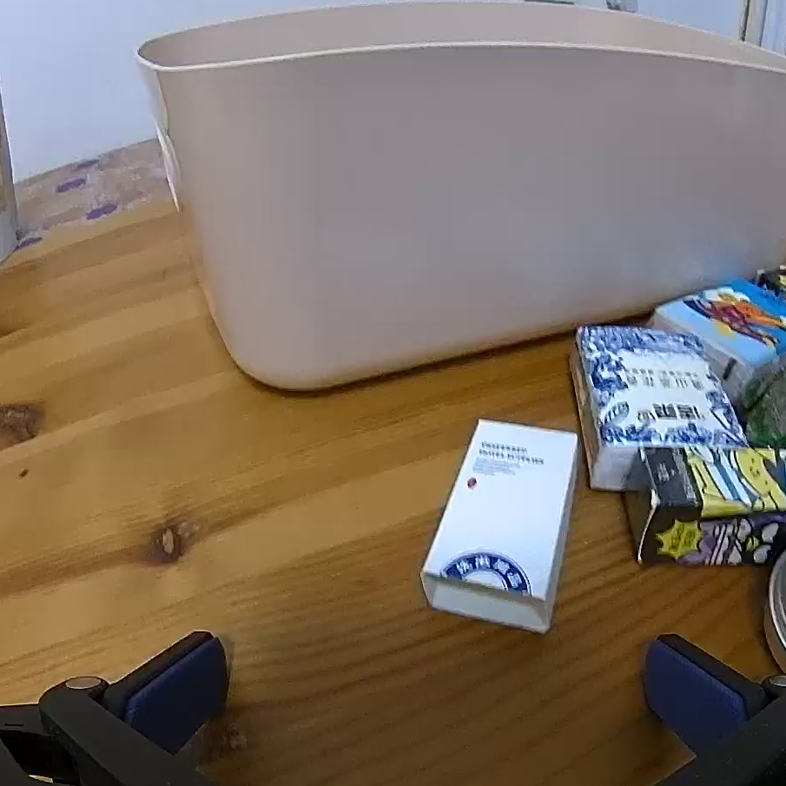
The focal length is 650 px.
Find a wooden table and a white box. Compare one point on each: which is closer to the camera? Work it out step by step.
Wooden table: pixel (49, 475), depth ~ 19.9 cm
White box: pixel (498, 518), depth ~ 16.9 cm
Comparison: 16.9 < 19.9
Closer: white box
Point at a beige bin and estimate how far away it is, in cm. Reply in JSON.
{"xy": [491, 207], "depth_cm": 18.6}
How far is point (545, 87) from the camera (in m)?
0.16
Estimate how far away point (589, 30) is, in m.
0.33
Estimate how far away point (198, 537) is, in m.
0.18
